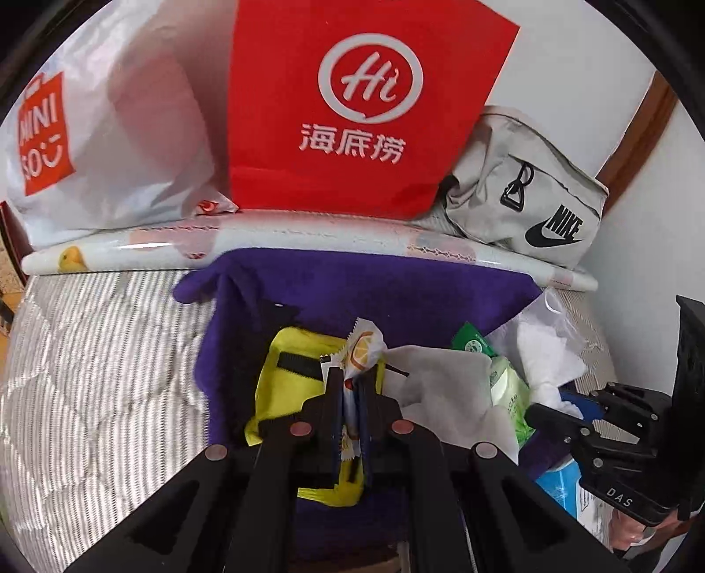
**Question:** Which is the more distant of pixel 150,252 and pixel 467,289?
**Answer:** pixel 467,289

**Question:** Find the real distance, not the image one, between pixel 150,252 and the purple towel located at 375,282. Use centimeters. Number only.
**Answer:** 19

**Question:** Quick one: depth of pixel 266,192? Use centimeters. Number only.
**Answer:** 25

**Question:** What's the additional depth of the purple towel located at 375,282 compared with pixel 143,471? Use centimeters. Number only.
**Answer:** 10

**Question:** Measure how far pixel 143,471 and pixel 467,289 are from each other. Use centimeters. Number only.
**Answer:** 32

